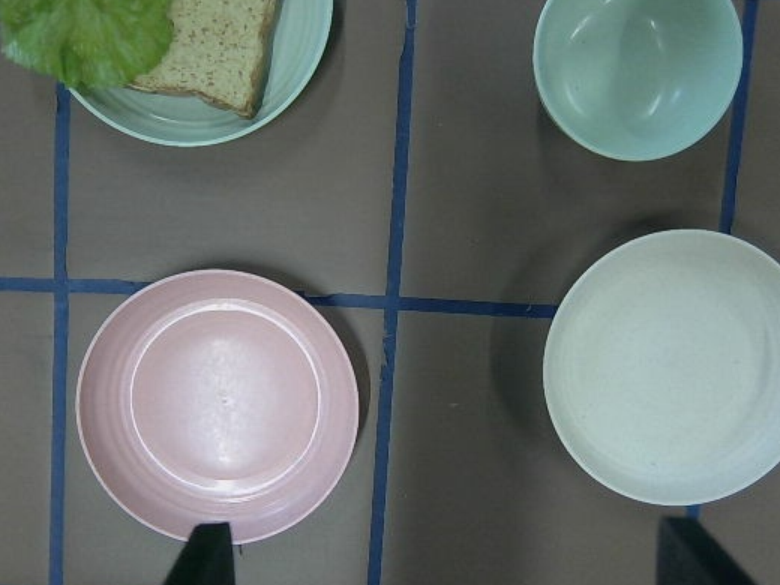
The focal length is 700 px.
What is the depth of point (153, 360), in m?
0.515
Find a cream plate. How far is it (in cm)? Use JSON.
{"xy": [683, 366], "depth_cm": 51.8}
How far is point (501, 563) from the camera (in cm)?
53.8
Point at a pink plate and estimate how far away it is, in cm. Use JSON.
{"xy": [216, 402], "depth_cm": 52.1}
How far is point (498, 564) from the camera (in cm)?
53.8
